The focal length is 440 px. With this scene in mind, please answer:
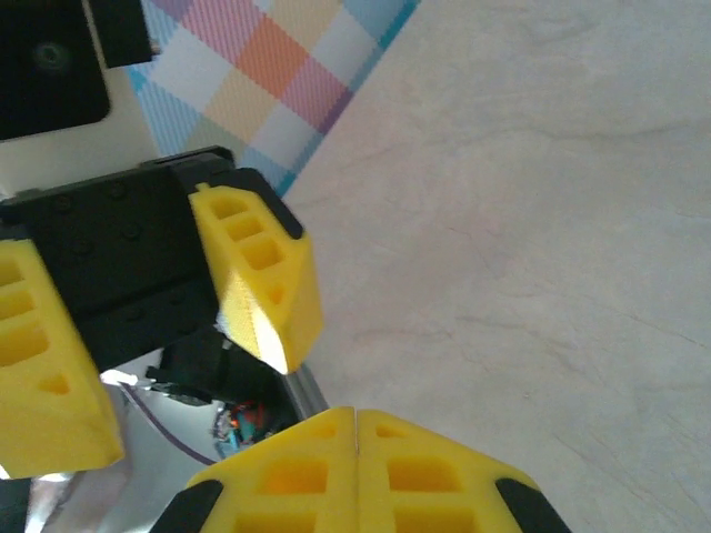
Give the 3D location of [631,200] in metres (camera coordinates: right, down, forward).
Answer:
(0.215, -0.052, 0.331)

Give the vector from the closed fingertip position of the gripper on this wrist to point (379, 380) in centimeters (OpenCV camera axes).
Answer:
(2.8, 7.8, 34.5)

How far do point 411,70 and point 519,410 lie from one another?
0.473 m

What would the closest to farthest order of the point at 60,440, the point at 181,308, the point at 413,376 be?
the point at 60,440
the point at 181,308
the point at 413,376

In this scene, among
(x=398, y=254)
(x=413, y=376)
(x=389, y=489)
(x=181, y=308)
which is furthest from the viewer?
(x=398, y=254)

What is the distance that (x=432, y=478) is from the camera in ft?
0.234

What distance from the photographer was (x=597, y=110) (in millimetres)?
380

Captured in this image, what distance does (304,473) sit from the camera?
7.1 centimetres

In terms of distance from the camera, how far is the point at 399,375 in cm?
42.3

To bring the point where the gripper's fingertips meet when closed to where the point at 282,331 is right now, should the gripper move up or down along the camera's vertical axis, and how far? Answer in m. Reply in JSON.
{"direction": "up", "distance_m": 0.019}

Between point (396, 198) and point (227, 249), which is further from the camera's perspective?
point (396, 198)

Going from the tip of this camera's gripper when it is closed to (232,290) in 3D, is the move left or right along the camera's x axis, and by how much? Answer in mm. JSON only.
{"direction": "left", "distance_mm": 38}

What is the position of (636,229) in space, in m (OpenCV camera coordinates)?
(0.212, -0.029, 0.321)

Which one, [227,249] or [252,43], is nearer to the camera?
[227,249]

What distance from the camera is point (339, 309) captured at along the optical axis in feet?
1.713

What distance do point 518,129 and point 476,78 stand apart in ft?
0.366

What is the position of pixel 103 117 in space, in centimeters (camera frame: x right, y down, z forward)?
(-7.5, -4.6, 13.2)

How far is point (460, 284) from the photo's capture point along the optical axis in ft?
1.356

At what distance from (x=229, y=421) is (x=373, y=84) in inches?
20.55

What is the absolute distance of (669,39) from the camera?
358 mm

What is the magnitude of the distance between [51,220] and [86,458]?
0.077 meters

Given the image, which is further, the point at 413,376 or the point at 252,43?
the point at 252,43

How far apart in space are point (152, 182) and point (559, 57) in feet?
1.432

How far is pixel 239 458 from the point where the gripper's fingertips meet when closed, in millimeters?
30

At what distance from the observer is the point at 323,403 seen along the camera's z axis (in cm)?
47.7

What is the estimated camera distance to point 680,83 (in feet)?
1.109

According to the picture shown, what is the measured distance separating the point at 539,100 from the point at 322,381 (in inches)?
14.67
